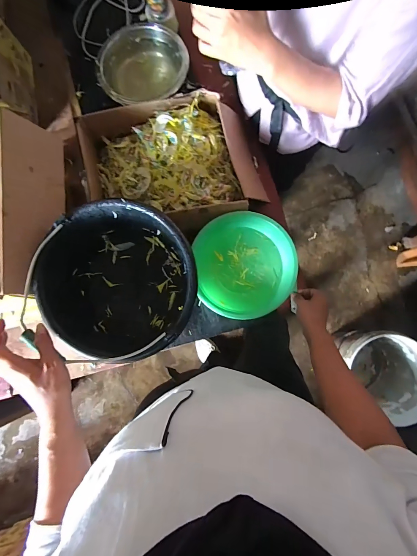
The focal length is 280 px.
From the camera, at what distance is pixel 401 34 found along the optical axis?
37.5 centimetres

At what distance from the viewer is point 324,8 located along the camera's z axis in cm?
39.5

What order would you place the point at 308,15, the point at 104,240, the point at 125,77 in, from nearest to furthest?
the point at 308,15
the point at 104,240
the point at 125,77

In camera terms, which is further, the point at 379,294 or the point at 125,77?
the point at 379,294

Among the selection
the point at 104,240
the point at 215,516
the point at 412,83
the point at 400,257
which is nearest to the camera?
the point at 215,516

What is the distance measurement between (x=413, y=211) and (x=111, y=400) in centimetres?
165.7

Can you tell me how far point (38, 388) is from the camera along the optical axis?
0.358 m

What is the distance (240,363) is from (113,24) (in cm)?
105.7

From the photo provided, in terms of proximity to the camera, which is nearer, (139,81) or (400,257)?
(139,81)

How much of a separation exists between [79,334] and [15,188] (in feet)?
0.947

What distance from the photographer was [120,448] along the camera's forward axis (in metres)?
0.251

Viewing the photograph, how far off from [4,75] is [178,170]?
1.472 ft

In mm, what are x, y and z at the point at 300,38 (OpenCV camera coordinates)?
(143, -372, 434)

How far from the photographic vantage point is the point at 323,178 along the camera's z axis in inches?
53.65

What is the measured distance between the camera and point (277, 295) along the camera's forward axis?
2.040 feet

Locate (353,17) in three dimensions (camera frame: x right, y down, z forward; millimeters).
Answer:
(201, -362, 387)

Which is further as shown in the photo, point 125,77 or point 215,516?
point 125,77

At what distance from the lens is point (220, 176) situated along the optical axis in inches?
25.57

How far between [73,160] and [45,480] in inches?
28.61

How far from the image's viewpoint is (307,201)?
1365 millimetres

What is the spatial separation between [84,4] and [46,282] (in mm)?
823

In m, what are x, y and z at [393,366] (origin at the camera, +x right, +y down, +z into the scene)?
(0.772, 0.370, 1.168)

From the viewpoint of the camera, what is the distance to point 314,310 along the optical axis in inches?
21.87
